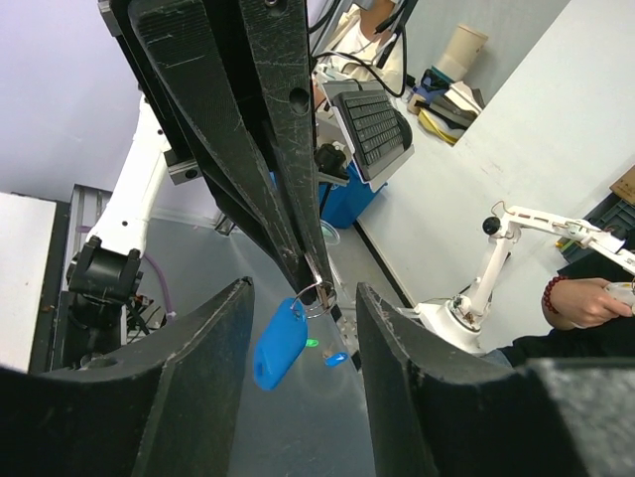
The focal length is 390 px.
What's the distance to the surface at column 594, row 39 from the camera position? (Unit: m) Around 1.90m.
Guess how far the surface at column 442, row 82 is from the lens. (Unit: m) About 2.71m from the camera.
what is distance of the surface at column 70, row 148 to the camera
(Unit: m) 0.68m, roughly.
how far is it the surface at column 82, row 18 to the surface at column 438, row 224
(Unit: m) About 2.25m, straight-line.
